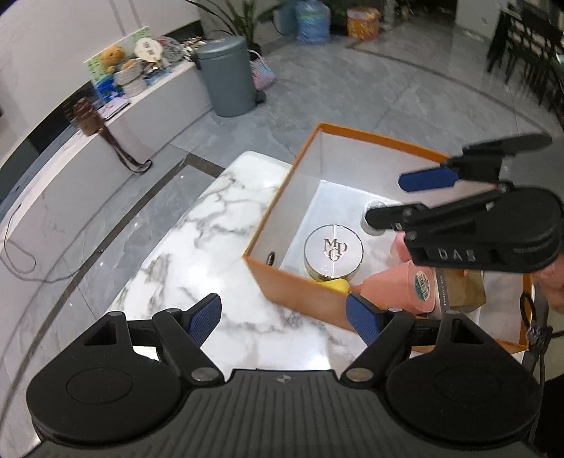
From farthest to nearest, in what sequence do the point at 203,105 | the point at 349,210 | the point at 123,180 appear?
the point at 203,105
the point at 123,180
the point at 349,210

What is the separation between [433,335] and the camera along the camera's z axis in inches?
3.33

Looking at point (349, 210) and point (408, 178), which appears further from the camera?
point (349, 210)

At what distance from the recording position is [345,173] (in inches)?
14.93

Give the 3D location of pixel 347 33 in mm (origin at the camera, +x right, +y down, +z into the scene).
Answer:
(602, -1894, 1891)

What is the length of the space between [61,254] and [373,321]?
1.38 metres

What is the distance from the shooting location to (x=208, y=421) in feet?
0.14

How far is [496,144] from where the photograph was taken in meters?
0.13

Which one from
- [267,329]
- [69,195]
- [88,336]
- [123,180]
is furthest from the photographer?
[123,180]

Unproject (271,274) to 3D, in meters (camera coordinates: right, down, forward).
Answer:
(-0.010, 0.033, 0.221)

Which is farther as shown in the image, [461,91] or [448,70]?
[448,70]

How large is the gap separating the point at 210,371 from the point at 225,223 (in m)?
0.34

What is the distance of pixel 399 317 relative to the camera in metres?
0.09

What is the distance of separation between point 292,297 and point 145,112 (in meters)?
1.19

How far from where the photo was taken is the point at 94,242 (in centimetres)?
94.7

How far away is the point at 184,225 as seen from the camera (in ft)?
1.30

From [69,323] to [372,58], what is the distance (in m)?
2.42

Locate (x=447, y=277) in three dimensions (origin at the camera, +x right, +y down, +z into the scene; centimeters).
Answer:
(18.4, 4.7, 25.0)

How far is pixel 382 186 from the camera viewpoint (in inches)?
14.47

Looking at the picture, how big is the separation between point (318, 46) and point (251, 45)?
0.78 meters

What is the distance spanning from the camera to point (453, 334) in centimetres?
7.7

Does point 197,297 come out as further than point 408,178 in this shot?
Yes

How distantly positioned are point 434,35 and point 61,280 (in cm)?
402.2
